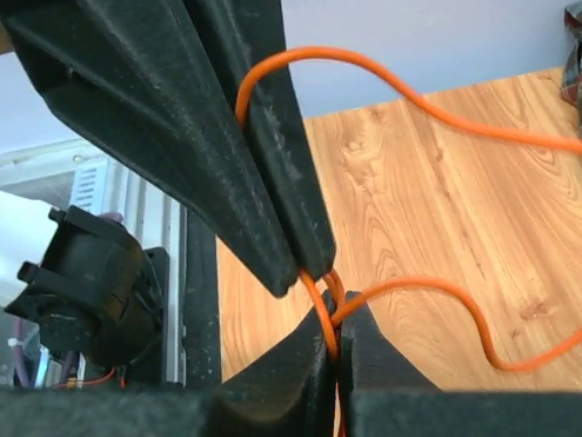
1. Which is closer: pixel (153,345), pixel (113,213)?
Pixel (153,345).
2. Pixel (0,112) vs pixel (443,312): how much deeper into the scene is the first? [centimetres]
About 22.3 centimeters.
3. quick q: pixel (145,27) under 4 centimeters from the cam?
No.
4. dist pixel (153,345) to pixel (252,20)? [centimetres]
About 41.8 centimeters.
5. Looking at this photo, what's the depth of pixel (446,39)? [centimetres]
About 62.7 centimeters.
6. From the camera, how far is pixel (252,20)? [centimetres]
About 9.3 centimeters.
